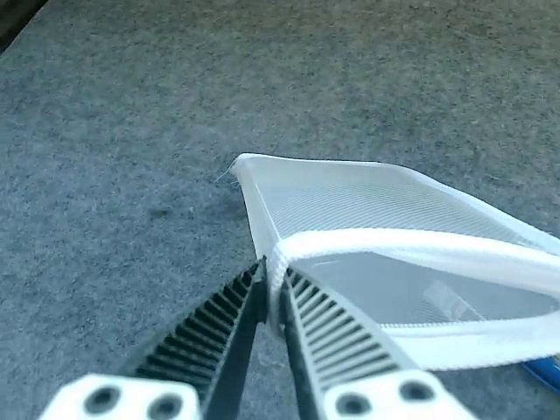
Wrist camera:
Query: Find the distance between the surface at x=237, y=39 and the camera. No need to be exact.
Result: 41 cm
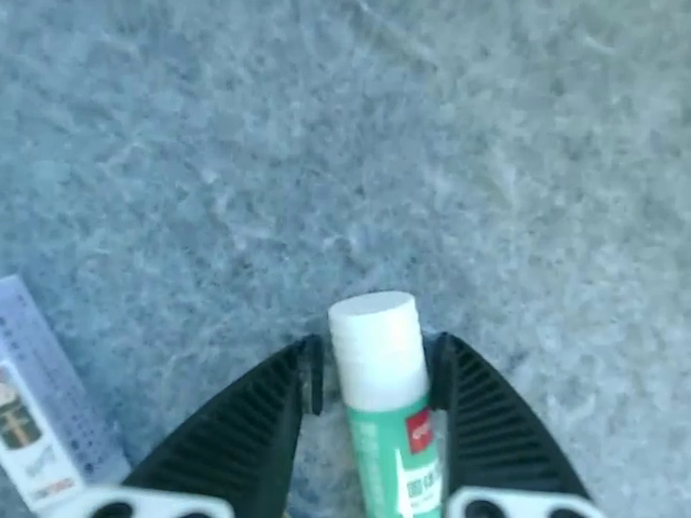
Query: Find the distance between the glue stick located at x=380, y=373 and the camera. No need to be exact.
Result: 12 cm
